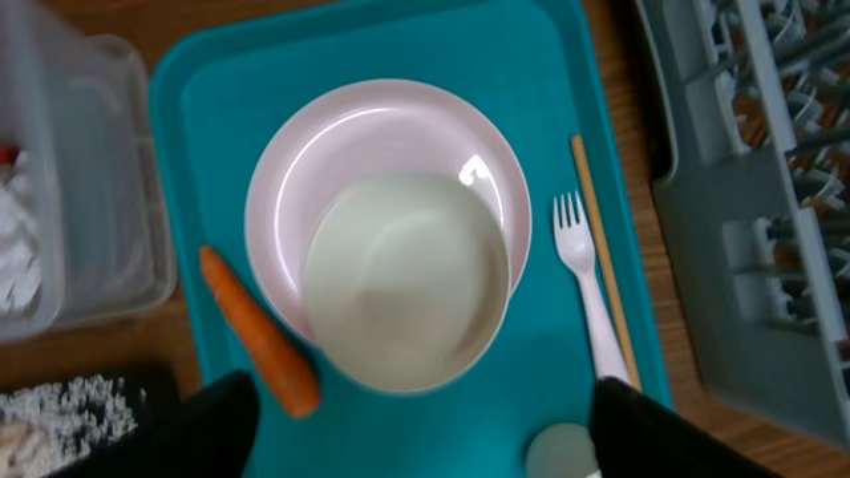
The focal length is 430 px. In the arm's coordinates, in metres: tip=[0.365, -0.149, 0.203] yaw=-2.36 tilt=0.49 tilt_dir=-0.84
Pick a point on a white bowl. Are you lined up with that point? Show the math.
White bowl: pixel (408, 270)
Spot straight below the gripper: (416, 304)
Error right in the image: about -0.005 m
Error up in the image: about 0.022 m
Image right, in the arm's axes = (cos(yaw), sin(yaw)) = (cos(-2.36), sin(-2.36)) = (-0.710, -0.704)
Image up, in the arm's axes = (-sin(yaw), cos(yaw)) = (0.704, -0.710)
Move = error right * image right + error up * image up = -0.005 * (-0.710, -0.704) + 0.022 * (0.704, -0.710) = (0.019, -0.012) m
Target = tip + move = (0.365, -0.149) + (0.019, -0.012) = (0.384, -0.161) m
Distance to move = sqrt(0.019^2 + (-0.012)^2) = 0.022 m
Lined up (within 0.02 m)? 0.022 >= 0.02, so no
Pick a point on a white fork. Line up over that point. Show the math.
White fork: pixel (574, 239)
Spot straight below the gripper: (416, 304)
Error right in the image: about 0.109 m
Error up in the image: about 0.043 m
Image right, in the arm's axes = (cos(yaw), sin(yaw)) = (cos(-2.36), sin(-2.36)) = (-0.710, -0.704)
Image up, in the arm's axes = (-sin(yaw), cos(yaw)) = (0.704, -0.710)
Move = error right * image right + error up * image up = 0.109 * (-0.710, -0.704) + 0.043 * (0.704, -0.710) = (-0.047, -0.107) m
Target = tip + move = (0.365, -0.149) + (-0.047, -0.107) = (0.318, -0.256) m
Distance to move = sqrt((-0.047)^2 + (-0.107)^2) = 0.117 m
Lined up to begin with (within 0.02 m)? 0.117 >= 0.02, so no
